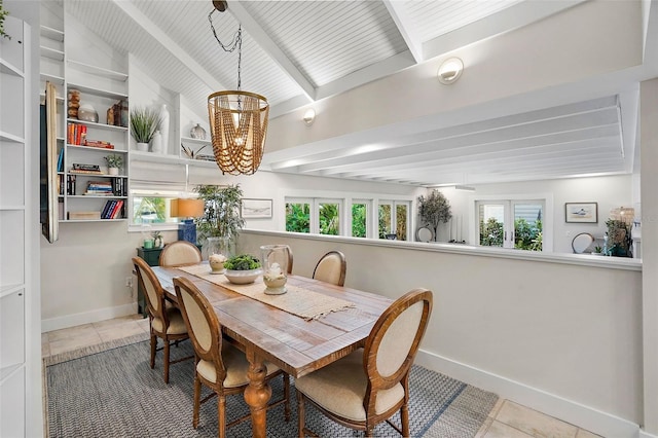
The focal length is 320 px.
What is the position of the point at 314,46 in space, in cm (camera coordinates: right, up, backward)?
(-14, 164, -309)

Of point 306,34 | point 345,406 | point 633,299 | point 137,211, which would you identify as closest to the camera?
point 345,406

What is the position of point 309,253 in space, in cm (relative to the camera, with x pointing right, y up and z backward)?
(-23, -42, -392)

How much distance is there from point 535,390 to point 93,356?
146 inches

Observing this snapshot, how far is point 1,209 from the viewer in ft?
4.66

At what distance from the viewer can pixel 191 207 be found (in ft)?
12.1

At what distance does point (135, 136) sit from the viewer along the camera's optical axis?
411 cm

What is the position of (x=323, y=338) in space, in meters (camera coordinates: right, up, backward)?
(-0.03, -0.59, -1.60)

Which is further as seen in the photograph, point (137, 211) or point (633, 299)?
point (137, 211)

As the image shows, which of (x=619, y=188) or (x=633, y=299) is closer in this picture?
(x=633, y=299)

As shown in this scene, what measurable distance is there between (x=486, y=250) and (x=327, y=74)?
7.45ft

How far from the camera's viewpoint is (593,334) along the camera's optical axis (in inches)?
79.4

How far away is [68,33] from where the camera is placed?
3.70m

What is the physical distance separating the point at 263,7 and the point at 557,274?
10.3 feet

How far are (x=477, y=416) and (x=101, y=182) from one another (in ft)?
14.4

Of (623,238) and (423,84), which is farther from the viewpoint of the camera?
(623,238)

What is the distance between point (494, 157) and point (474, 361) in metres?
3.37

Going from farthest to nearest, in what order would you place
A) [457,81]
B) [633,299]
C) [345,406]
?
[457,81]
[633,299]
[345,406]

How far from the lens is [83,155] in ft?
12.4

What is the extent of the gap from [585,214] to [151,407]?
8.28m

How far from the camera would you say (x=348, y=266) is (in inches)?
136

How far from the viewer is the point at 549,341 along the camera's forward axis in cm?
217

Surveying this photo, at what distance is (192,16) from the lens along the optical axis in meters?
3.30
